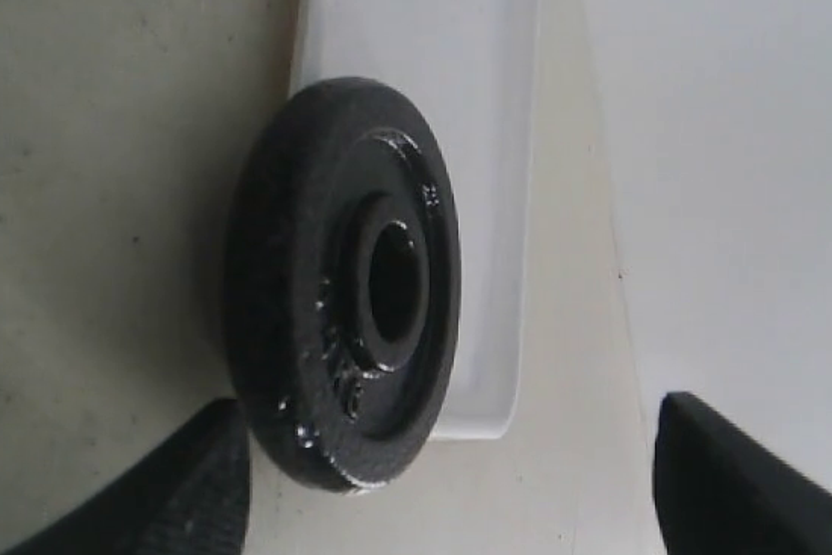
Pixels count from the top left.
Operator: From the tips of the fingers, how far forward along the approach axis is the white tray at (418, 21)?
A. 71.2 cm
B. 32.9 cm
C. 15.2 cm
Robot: C
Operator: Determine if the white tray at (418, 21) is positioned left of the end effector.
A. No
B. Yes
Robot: B
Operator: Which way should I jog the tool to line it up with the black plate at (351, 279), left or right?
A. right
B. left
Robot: B
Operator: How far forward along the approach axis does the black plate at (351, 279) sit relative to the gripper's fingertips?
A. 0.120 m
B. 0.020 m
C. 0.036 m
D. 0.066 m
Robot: C
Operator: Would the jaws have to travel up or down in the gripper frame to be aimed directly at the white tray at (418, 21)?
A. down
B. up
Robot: B
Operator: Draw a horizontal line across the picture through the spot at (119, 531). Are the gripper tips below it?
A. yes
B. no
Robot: B
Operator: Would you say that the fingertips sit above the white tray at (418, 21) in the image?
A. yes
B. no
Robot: B
